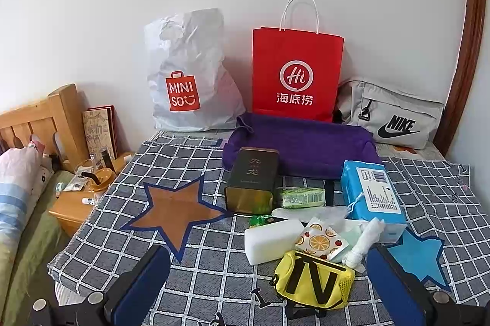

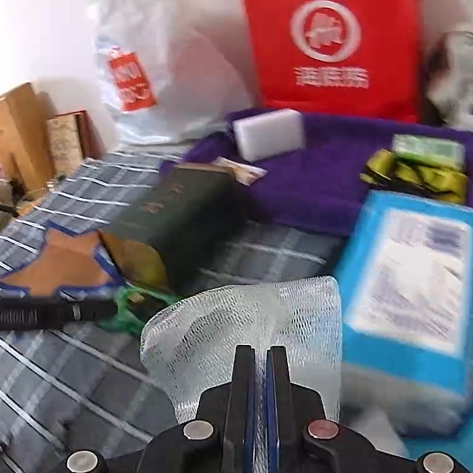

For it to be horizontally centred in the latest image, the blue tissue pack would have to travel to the left.
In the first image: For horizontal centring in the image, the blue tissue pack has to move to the left.
